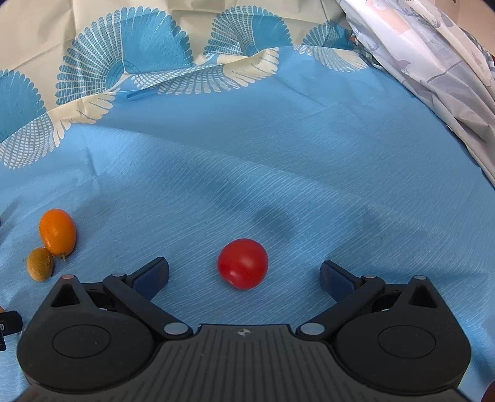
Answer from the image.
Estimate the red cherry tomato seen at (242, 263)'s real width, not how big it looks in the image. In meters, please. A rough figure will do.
0.03
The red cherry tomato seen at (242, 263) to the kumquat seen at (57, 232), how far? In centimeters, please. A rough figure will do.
15
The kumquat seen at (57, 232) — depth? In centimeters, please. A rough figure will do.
14
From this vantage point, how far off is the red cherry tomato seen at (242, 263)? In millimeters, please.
128
